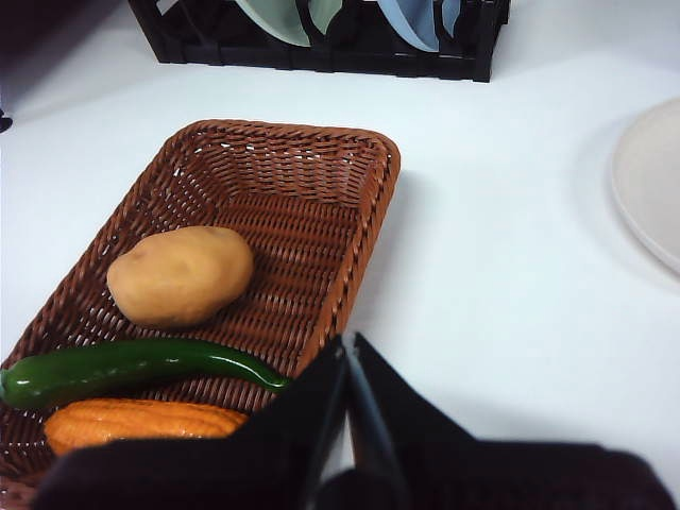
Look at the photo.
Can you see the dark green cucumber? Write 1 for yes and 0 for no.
1
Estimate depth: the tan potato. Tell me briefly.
Around 29.7 centimeters.
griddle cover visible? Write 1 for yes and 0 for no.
0
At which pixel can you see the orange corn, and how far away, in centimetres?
(x=139, y=422), 25.0 centimeters
